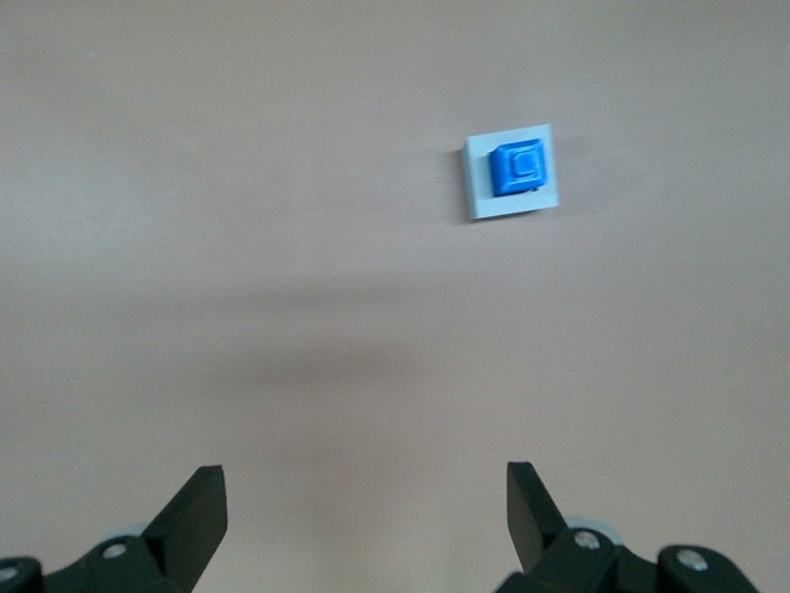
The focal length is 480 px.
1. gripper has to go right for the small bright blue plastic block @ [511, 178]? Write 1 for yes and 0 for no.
1
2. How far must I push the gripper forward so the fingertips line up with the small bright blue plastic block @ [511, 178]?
The along-axis distance from the fingertips to the small bright blue plastic block @ [511, 178] works out to 35.4 cm.
